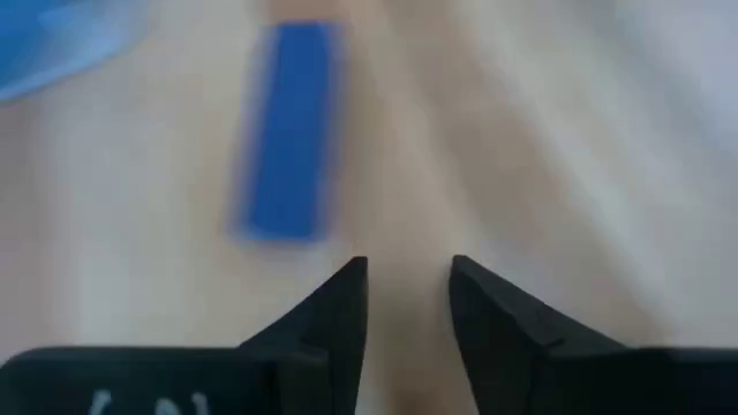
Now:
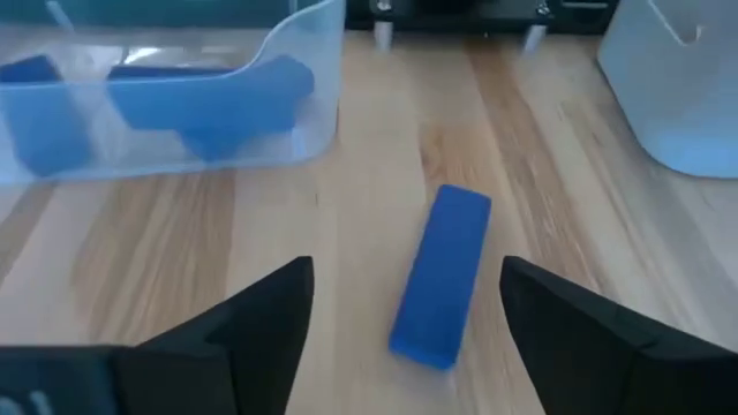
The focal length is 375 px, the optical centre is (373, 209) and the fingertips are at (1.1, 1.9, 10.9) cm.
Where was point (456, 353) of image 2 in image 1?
[322, 225]
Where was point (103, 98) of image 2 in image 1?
out of view
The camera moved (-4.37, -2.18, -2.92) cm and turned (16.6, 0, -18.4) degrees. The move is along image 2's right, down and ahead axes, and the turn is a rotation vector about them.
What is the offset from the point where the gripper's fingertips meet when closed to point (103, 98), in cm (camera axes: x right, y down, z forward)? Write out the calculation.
Same point in image 1: out of view, so can't triangulate
Depth by eye ~ 15.4 cm
Right of the camera ~ -11.3 cm
Down from the camera ~ -4.7 cm
Offset = (right, down, depth) - fingertips = (-11.3, -4.7, 15.4) - (1.1, 1.9, 10.9) = (-12.4, -6.6, 4.5) cm
Would the fingertips close on that exact spot? no
